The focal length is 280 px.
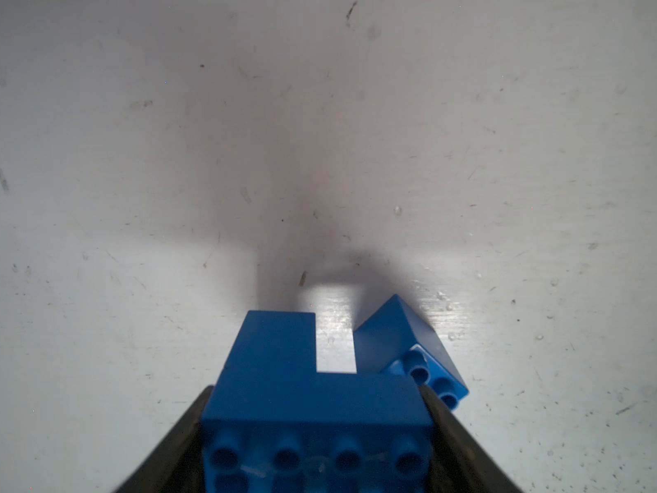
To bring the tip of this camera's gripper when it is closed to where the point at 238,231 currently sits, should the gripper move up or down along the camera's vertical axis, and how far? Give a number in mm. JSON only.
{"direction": "up", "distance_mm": 56}

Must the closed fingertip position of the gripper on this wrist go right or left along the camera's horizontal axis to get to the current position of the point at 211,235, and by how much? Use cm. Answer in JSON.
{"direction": "left", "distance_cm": 5.4}

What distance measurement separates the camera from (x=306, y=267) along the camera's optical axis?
0.457 feet

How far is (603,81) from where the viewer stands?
114mm

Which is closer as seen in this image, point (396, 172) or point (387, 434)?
point (387, 434)

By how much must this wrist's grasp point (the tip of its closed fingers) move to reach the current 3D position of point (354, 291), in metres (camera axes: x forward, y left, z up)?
(0.047, -0.018, 0.027)

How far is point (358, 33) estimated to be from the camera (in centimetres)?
11.0

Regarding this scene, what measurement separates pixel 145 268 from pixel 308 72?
4.76 inches

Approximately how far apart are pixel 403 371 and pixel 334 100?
0.349ft

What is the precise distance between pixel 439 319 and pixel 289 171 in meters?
0.10

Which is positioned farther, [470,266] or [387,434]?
[470,266]

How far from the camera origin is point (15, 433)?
177 millimetres

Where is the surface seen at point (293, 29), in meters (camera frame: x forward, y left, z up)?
(0.110, 0.015, 0.083)

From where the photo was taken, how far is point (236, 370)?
0.08 metres

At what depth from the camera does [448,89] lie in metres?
0.12

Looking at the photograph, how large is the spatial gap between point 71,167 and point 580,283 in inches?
9.83

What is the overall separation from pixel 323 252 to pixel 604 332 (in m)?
0.14

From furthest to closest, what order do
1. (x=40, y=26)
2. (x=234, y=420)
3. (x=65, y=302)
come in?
1. (x=65, y=302)
2. (x=40, y=26)
3. (x=234, y=420)

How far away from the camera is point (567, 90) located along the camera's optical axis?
11.5 centimetres

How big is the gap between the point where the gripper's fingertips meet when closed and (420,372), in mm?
43

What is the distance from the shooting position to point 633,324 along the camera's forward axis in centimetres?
14.4

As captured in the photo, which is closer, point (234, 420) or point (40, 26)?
point (234, 420)

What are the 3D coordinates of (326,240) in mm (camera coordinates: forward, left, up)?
(135, 1, 3)

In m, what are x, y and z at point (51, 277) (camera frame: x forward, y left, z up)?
(0.143, 0.151, -0.016)

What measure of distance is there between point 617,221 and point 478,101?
81mm

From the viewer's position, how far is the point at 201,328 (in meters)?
0.15

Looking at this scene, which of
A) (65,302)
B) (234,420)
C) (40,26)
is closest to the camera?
(234,420)
